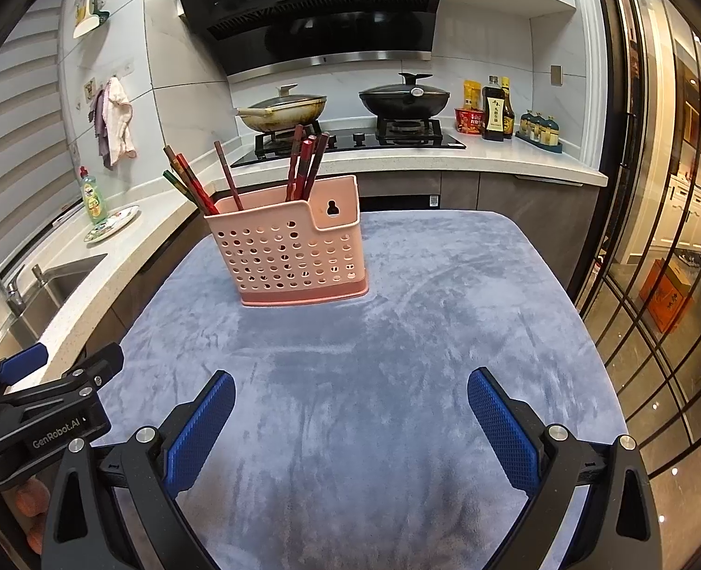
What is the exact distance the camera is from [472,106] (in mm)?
1029

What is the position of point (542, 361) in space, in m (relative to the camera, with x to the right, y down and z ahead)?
(0.213, 0.083, 0.262)

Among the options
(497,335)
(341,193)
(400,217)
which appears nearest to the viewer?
(497,335)

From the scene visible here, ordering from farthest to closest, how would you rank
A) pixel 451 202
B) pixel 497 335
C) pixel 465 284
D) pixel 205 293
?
pixel 451 202, pixel 205 293, pixel 465 284, pixel 497 335

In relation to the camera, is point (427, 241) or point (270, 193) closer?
point (270, 193)

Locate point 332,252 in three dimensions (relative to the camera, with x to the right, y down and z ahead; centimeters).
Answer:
(-2.1, -3.9, 34.3)

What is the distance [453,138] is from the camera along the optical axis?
876 millimetres

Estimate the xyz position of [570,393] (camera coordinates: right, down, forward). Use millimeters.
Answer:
(233, 112, 223)

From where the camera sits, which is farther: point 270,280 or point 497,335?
point 270,280

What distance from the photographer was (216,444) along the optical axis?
23.5cm

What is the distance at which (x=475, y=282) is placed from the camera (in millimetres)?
376

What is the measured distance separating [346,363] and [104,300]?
0.446 metres

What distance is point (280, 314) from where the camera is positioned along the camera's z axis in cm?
37.6

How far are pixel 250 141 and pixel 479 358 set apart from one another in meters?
1.372

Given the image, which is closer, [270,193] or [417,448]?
[417,448]

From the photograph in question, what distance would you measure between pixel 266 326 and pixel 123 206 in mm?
917

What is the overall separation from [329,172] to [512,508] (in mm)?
797

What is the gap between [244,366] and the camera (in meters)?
0.312

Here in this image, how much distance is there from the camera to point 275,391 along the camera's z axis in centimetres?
28.2

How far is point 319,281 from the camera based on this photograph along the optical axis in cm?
36.9

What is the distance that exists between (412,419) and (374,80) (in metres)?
1.298

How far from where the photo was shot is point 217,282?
1.494 ft

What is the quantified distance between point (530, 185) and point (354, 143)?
58.0 centimetres
